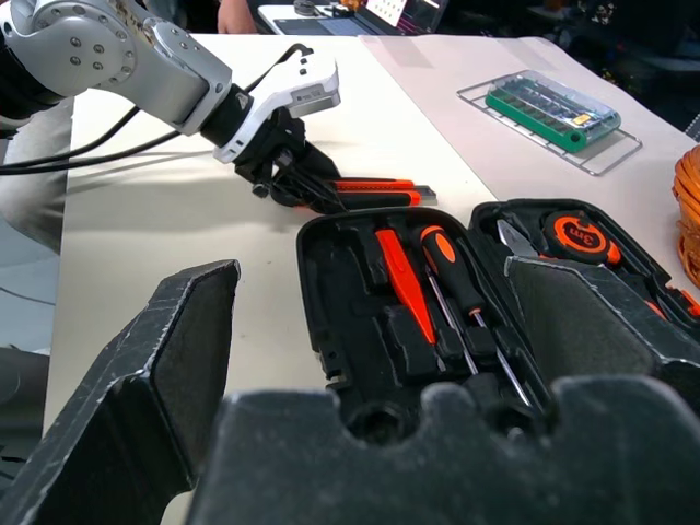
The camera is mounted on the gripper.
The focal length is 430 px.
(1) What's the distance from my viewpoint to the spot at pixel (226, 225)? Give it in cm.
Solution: 34.0 centimetres
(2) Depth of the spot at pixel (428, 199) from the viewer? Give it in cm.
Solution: 40.1 centimetres
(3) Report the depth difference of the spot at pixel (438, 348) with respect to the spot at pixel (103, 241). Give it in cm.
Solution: -4.1 centimetres
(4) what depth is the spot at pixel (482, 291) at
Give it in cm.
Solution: 30.5 centimetres
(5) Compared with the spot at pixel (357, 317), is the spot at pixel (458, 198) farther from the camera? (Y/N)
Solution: Y
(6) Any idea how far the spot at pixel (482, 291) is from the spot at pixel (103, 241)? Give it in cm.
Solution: 27.5 centimetres
